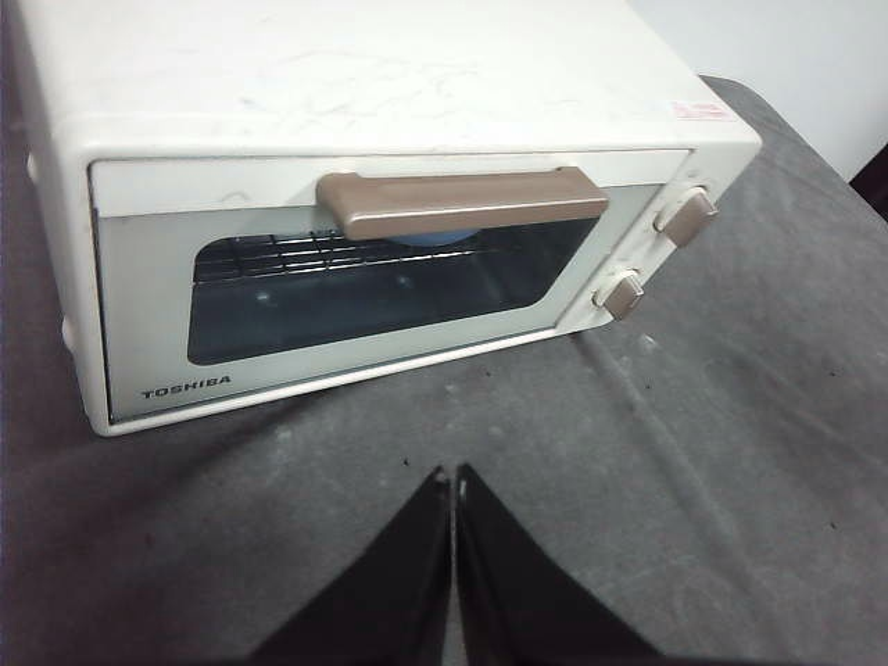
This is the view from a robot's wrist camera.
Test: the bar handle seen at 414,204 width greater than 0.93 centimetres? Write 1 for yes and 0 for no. 1
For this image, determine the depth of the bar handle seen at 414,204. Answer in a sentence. The bar handle seen at 414,204 is at a depth of 0.243 metres.
